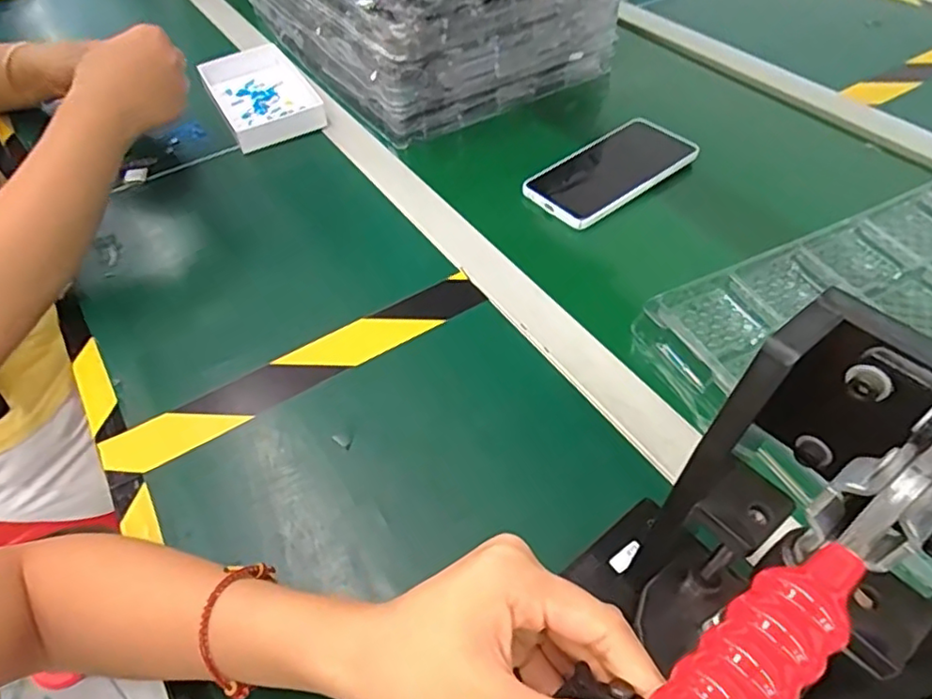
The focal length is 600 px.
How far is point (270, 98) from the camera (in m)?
0.679
